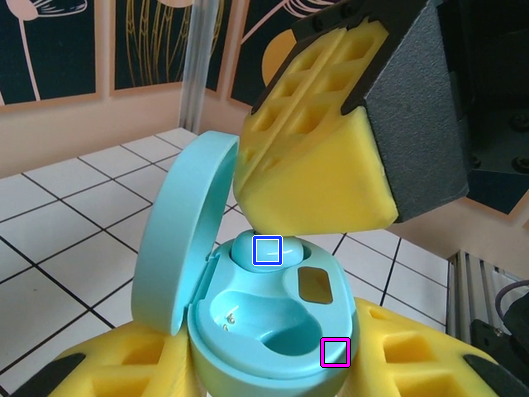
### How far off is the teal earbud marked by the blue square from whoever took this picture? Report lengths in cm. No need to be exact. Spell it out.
nine centimetres

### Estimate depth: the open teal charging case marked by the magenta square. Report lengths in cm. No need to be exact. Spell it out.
six centimetres

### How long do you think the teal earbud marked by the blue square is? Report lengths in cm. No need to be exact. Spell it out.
two centimetres

